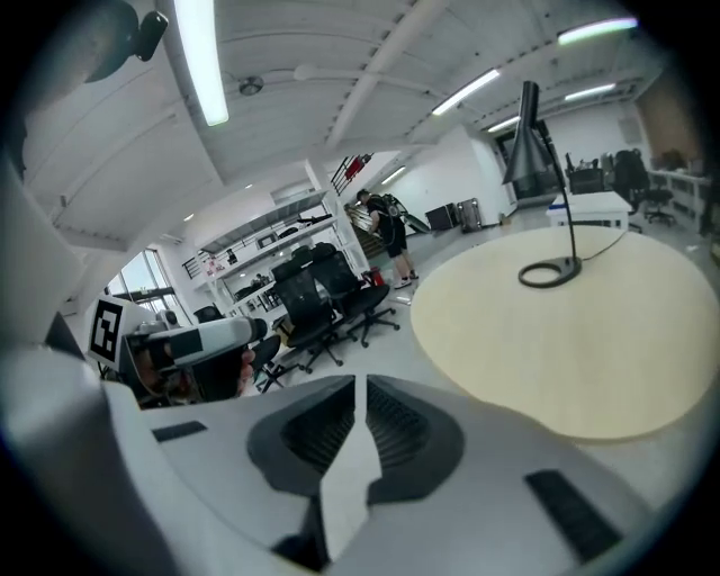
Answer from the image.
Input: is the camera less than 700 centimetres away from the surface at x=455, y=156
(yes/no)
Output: Yes
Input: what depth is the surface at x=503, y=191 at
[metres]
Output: 3.559 metres
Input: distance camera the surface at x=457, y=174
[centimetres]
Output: 361.8 centimetres
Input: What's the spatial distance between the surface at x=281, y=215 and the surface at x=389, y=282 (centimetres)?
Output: 209.5 centimetres
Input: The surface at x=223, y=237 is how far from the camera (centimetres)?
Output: 169.1 centimetres
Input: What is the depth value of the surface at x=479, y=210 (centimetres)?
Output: 368.9 centimetres
